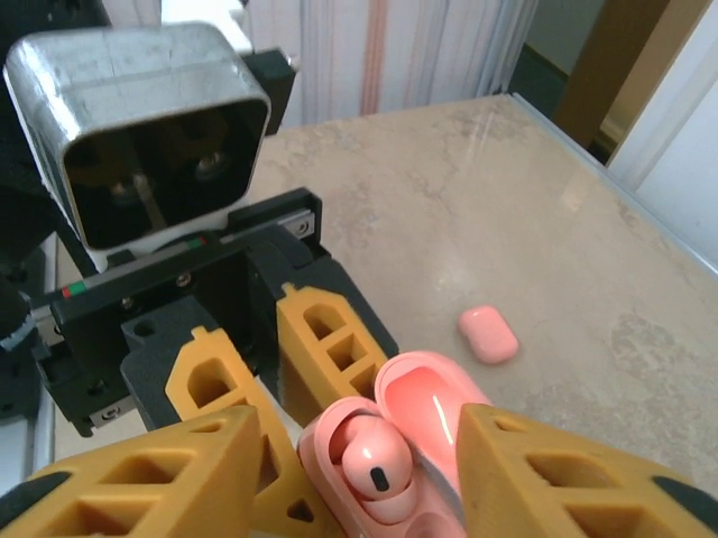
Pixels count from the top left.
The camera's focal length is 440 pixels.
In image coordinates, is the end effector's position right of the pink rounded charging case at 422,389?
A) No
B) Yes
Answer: A)
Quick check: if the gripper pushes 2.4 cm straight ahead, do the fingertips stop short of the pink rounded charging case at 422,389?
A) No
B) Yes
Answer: A)
